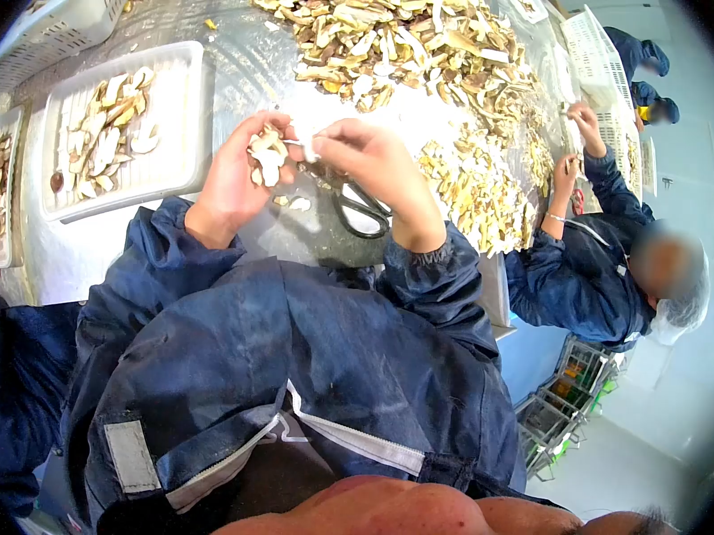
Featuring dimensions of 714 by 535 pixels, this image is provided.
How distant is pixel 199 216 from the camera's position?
249mm

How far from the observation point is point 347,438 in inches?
5.47

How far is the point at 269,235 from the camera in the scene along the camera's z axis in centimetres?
35.2

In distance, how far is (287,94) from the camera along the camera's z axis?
310 mm

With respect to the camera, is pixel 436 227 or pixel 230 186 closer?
pixel 230 186

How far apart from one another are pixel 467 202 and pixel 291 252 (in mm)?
321

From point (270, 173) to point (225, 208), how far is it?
0.069 metres

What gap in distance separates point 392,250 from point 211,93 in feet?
1.040

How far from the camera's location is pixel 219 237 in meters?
0.273

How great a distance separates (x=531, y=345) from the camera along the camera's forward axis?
7.487 ft

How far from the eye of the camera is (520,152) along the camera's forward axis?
0.524 metres

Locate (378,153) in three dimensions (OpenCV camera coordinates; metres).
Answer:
(0.021, -0.108, 0.243)

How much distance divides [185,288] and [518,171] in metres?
0.660

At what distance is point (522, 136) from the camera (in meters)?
0.518

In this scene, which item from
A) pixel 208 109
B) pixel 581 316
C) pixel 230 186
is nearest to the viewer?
pixel 230 186

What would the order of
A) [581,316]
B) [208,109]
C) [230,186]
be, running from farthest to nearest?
[581,316]
[208,109]
[230,186]

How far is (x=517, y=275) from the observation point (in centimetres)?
75.7

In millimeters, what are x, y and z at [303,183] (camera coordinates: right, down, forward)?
(-71, -113, 352)

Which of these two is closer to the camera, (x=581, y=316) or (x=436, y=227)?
(x=436, y=227)

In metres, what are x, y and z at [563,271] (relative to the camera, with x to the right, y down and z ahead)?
(0.522, 0.009, 0.549)

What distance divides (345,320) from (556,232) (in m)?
0.660

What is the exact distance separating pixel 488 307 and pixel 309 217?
68.8 cm

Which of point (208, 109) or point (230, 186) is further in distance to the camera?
point (208, 109)
